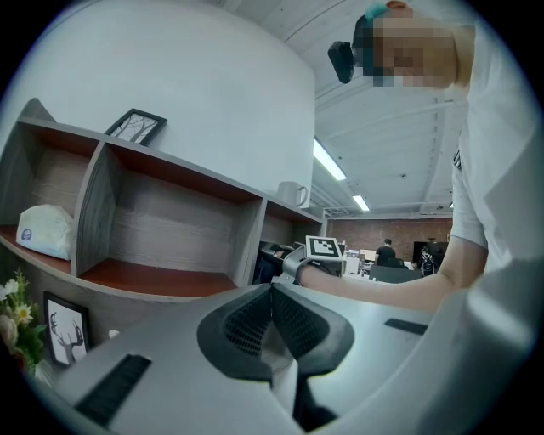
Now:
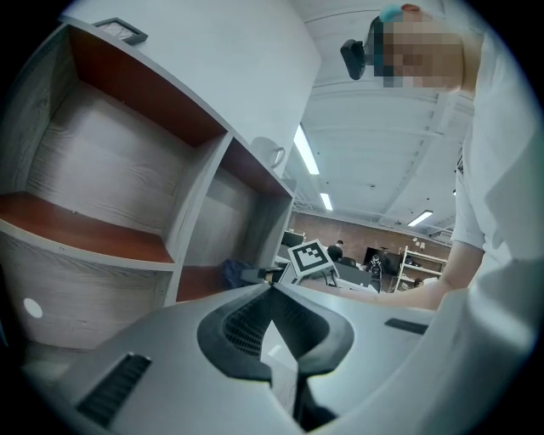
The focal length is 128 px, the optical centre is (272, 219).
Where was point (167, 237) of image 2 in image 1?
[234, 273]
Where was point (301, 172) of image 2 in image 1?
[328, 180]
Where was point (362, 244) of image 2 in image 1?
[408, 239]
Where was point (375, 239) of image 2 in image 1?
[420, 230]
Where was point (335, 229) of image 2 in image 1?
[377, 229]
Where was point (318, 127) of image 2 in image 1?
[332, 133]
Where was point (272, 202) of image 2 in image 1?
[306, 229]
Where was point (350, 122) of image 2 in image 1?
[361, 120]
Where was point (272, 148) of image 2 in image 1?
[296, 188]
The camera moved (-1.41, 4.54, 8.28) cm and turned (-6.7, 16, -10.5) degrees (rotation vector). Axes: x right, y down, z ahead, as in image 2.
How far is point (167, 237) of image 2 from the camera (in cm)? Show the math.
Same point in image 1: (234, 273)
Lens distortion: too large to triangulate
Depth by eye: about 18.4 cm
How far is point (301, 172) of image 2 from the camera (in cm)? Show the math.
Same point in image 1: (328, 180)
Lens distortion: small
Corrected for the turn = (328, 180) rotated by (6.7, -16, 10.5) degrees = (298, 174)
Shift in x = 298 - 301 = -3 px, too small to triangulate
Depth by eye: about 326.7 cm
